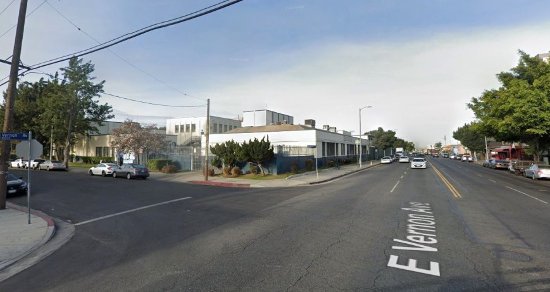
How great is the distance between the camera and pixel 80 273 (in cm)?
537

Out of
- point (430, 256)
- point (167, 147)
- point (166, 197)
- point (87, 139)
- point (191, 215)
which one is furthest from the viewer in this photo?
point (87, 139)

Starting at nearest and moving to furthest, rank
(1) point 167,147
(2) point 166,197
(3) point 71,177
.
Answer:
(2) point 166,197 → (3) point 71,177 → (1) point 167,147

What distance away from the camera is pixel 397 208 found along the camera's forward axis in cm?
1067

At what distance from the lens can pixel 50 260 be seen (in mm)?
6310

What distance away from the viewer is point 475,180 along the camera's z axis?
21925mm

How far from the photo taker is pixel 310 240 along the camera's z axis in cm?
684

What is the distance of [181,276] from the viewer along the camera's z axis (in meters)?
4.95

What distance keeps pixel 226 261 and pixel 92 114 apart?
45715mm

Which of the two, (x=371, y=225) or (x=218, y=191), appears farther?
(x=218, y=191)

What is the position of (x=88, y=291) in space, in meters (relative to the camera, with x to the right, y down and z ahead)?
(-2.72, 2.12, 4.57)

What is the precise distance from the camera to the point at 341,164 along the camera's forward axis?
144 feet

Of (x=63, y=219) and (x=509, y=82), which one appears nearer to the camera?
(x=63, y=219)

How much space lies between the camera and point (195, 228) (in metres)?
8.33

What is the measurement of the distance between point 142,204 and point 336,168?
27566mm

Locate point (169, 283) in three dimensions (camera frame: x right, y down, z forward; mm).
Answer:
(-1585, 2062, 4681)

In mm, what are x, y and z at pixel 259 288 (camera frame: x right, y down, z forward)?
(-221, 2005, 4381)

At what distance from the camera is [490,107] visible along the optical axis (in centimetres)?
3139

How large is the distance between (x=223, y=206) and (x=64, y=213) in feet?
19.4

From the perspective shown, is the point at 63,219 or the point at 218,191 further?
the point at 218,191

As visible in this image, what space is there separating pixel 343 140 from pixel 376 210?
129 feet

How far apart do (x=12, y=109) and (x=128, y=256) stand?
404 inches

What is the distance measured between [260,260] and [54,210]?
10662 millimetres
